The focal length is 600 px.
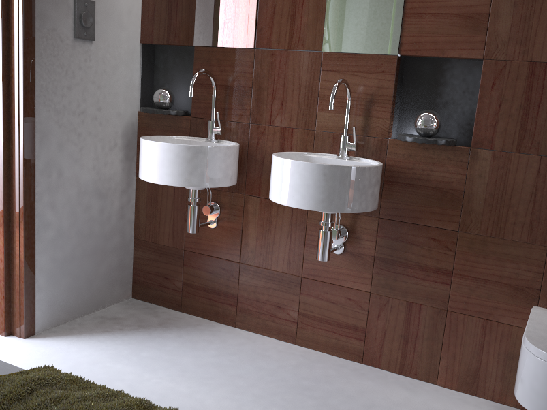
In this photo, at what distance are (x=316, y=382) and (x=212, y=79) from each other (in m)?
1.34

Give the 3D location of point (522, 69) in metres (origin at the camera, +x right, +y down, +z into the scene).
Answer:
(0.87, -0.47, 2.11)

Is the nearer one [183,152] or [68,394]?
[68,394]

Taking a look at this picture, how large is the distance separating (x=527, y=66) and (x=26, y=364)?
214cm

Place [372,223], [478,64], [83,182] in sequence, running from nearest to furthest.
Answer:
[478,64] → [372,223] → [83,182]

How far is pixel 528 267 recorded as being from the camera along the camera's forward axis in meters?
2.18

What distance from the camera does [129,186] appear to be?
2973 mm

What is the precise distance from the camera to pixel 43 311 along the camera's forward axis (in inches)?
103

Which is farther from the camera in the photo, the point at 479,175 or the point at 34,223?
the point at 34,223

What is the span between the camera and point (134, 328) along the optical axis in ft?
8.96

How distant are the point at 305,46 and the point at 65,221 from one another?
1.27 m

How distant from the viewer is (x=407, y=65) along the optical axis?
2415mm

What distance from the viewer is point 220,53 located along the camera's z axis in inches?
106

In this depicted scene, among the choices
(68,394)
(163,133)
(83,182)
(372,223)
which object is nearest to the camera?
(68,394)

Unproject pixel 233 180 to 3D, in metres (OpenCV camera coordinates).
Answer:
(-0.17, -0.10, 2.53)

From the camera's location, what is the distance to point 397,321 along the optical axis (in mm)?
2441

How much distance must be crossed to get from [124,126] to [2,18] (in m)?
0.73

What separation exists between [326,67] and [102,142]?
42.4 inches

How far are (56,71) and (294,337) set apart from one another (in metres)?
1.51

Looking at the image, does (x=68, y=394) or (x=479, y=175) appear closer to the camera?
(x=68, y=394)

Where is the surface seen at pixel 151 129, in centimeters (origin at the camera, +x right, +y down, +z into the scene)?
(-59, -36, 292)

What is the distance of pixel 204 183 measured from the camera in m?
2.41

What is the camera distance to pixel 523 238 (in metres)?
2.17
